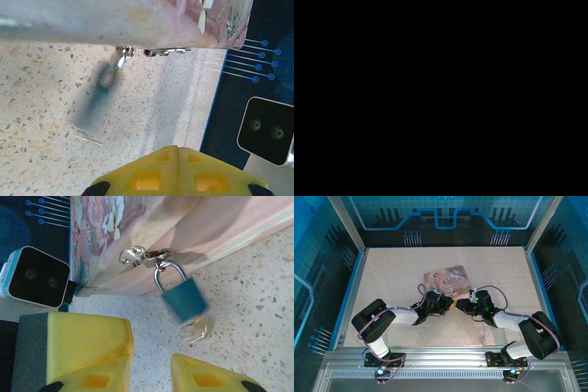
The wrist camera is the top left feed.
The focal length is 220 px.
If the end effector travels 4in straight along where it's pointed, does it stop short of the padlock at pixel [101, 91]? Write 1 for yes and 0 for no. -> 0
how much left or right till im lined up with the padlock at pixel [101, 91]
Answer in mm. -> 59mm to the left
